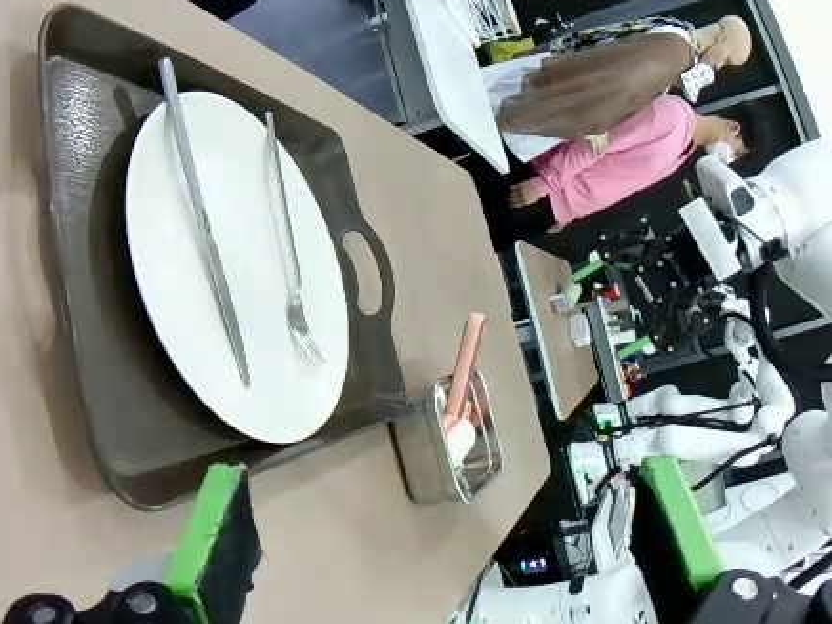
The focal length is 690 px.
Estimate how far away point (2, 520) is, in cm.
25.6
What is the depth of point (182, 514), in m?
0.369
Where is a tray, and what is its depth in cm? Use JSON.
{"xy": [155, 436], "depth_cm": 36.8}
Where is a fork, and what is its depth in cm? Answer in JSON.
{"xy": [304, 340], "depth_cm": 52.9}
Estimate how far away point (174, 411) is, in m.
0.389
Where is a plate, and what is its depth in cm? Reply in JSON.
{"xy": [291, 397], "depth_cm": 48.5}
